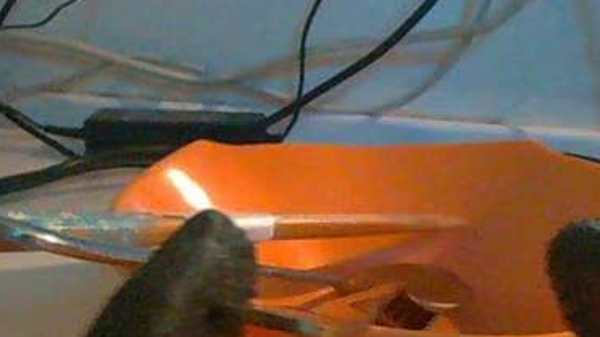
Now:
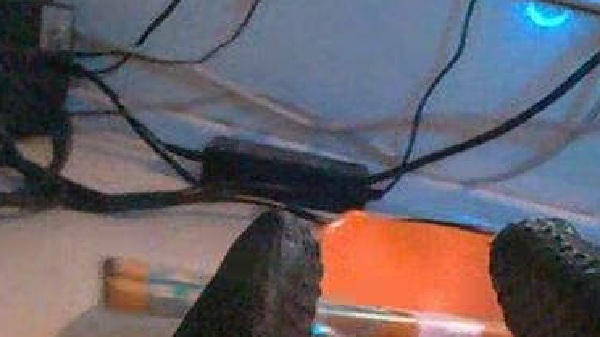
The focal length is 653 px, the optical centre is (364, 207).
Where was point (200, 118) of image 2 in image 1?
[84, 95]
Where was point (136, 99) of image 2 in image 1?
[13, 87]
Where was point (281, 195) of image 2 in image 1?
hidden
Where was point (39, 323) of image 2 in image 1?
out of view
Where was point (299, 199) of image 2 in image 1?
hidden
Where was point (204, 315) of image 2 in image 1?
on the gripper
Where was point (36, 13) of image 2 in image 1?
out of view
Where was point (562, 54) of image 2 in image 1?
out of view
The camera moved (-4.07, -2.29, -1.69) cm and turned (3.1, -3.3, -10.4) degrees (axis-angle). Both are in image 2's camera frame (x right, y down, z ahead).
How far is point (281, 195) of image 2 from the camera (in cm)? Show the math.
Match in image 1: hidden, so can't triangulate
Depth by eye ~ 48.4 cm
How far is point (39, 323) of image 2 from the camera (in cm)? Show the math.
Match in image 1: out of view, so can't triangulate
Depth by eye ~ 26.5 cm
